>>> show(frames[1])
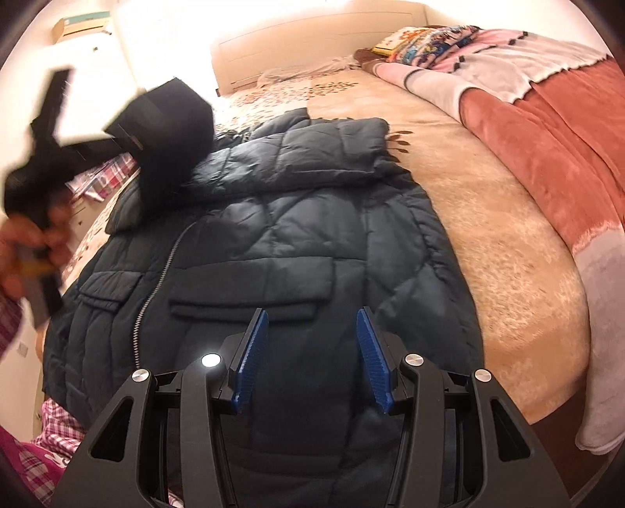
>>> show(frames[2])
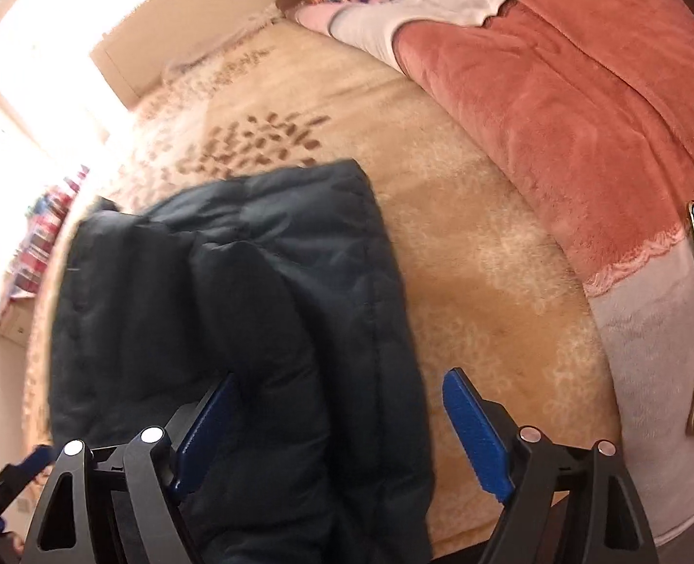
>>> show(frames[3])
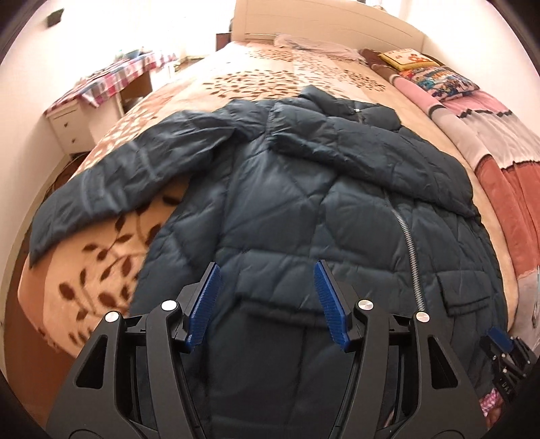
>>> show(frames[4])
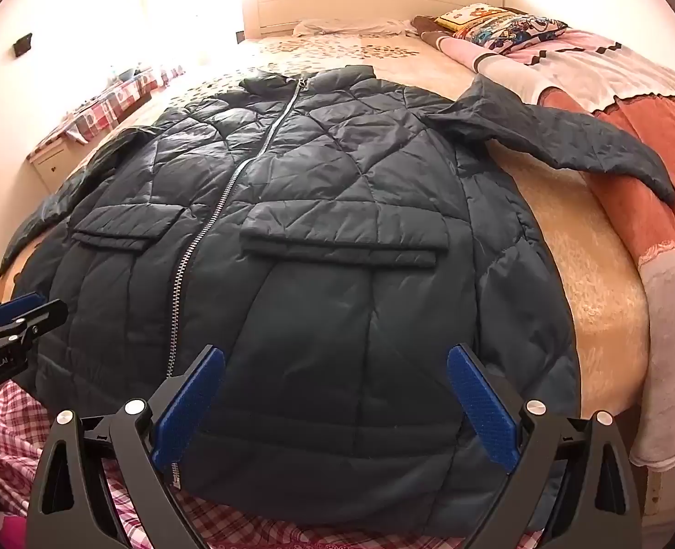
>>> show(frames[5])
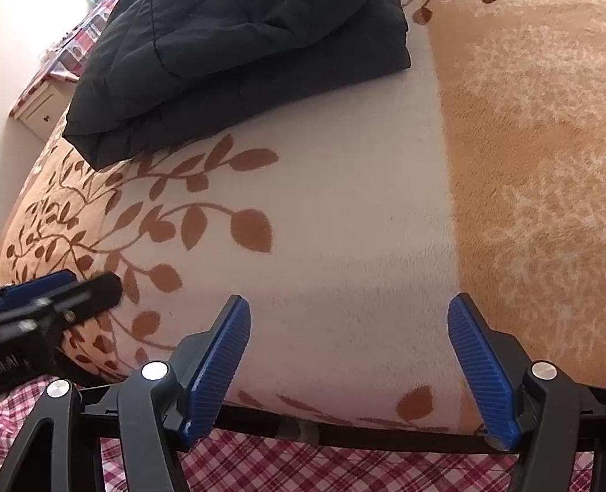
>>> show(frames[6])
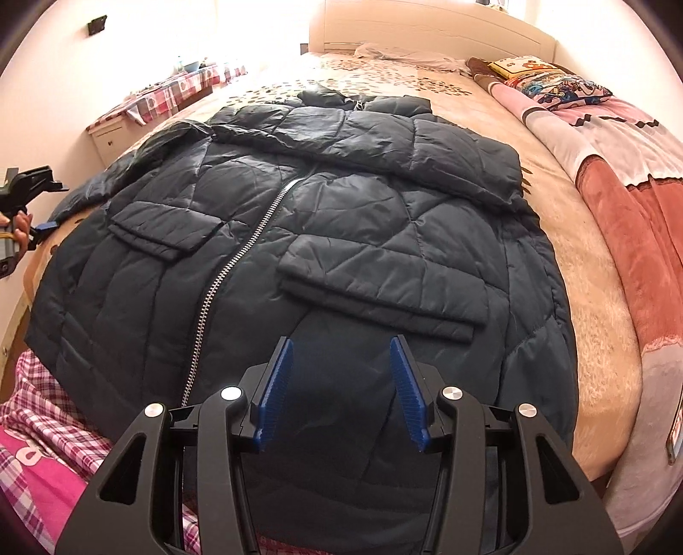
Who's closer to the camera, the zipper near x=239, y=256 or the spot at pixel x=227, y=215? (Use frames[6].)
The zipper near x=239, y=256
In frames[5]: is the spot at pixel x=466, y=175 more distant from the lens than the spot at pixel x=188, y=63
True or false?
False
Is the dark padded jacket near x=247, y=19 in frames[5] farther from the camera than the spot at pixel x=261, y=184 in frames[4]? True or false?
False
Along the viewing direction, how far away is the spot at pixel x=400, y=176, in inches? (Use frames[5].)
6.5 inches
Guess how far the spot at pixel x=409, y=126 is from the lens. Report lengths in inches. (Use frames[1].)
16.1 inches
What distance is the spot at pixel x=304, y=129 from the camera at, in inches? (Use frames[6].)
11.9 inches
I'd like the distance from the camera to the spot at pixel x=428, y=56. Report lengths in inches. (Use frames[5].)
7.7 inches
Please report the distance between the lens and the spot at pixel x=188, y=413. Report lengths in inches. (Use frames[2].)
3.1 inches
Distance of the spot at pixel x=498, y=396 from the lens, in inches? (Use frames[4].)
2.9 inches
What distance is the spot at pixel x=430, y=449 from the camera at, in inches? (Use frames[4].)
5.2 inches
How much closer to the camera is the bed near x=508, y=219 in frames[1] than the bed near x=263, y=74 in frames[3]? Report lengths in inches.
16.7 inches
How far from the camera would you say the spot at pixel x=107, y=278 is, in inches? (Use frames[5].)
8.7 inches
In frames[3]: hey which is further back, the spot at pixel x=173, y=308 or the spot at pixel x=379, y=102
The spot at pixel x=379, y=102
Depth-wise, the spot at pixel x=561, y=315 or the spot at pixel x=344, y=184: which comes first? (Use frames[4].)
The spot at pixel x=561, y=315
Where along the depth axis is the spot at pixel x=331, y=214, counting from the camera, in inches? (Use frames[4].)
7.8 inches
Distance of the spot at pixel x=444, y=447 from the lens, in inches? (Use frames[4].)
5.2 inches
